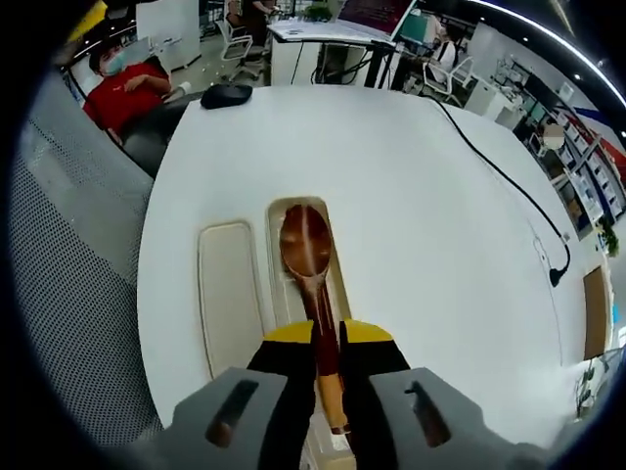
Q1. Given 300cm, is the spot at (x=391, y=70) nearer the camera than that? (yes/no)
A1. Yes

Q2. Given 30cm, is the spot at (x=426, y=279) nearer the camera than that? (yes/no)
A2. Yes

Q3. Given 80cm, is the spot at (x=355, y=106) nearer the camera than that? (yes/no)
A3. Yes

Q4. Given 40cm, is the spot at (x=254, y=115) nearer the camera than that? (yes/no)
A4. Yes

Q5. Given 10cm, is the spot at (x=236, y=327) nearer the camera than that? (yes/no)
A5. No

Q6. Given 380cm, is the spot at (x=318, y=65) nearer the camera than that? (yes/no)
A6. Yes

